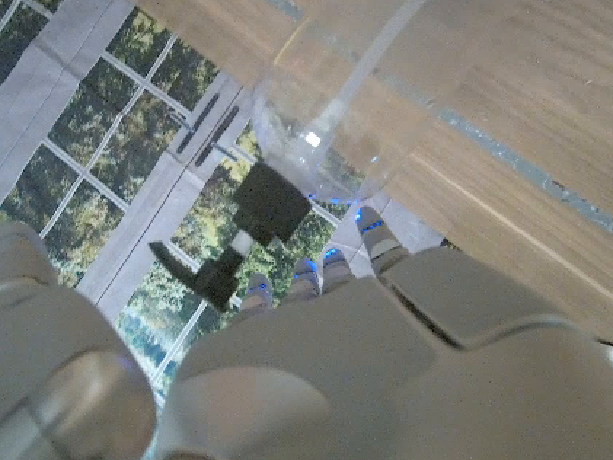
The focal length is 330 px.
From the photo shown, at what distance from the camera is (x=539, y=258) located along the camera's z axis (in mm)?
409

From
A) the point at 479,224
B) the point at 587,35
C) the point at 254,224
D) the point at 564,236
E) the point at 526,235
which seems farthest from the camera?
the point at 479,224

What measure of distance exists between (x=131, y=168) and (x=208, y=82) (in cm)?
20.7

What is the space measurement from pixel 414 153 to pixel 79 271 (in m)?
0.585

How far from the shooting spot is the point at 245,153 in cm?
57.4

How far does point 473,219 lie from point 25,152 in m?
0.793

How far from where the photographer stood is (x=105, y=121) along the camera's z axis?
591 mm

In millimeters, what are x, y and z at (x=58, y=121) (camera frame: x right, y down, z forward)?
(-493, -198, 594)

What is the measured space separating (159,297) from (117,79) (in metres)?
0.402

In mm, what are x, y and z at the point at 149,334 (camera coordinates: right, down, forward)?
(-273, 165, 536)

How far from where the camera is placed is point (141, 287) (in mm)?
548

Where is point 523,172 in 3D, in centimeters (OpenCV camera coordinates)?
(18.2, -4.5, 29.9)

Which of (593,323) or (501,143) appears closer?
(501,143)

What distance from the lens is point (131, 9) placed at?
618mm

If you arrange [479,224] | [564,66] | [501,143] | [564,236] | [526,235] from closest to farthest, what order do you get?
[564,66], [501,143], [564,236], [526,235], [479,224]

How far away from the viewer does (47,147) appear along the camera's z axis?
58.9cm

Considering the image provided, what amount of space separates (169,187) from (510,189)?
0.503 meters

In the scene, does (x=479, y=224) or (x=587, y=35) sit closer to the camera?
(x=587, y=35)

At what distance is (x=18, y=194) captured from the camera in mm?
581

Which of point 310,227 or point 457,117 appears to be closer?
point 457,117

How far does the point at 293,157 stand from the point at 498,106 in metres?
0.204

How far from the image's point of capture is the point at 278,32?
0.362 meters

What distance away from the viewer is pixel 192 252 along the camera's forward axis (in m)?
0.555
